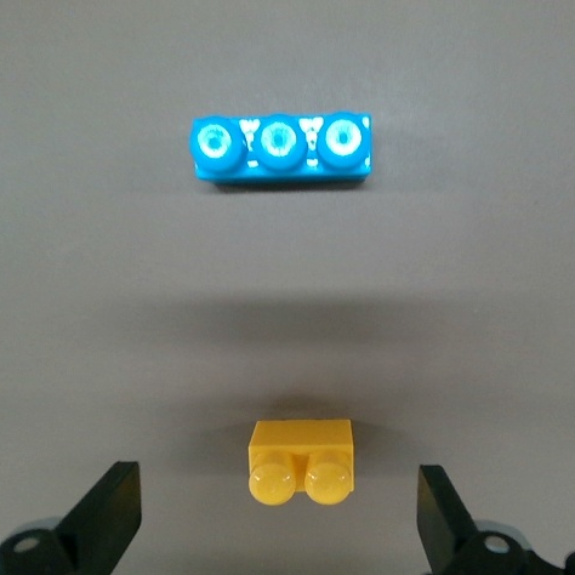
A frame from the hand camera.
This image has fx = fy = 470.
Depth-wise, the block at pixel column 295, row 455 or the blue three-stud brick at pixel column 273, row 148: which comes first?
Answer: Looks like the blue three-stud brick.
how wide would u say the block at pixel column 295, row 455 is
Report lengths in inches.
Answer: It's about 1.7 in across.
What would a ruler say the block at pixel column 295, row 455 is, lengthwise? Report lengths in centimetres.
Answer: It's 6.1 cm long.
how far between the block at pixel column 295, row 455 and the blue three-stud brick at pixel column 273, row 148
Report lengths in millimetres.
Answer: It's about 174 mm.
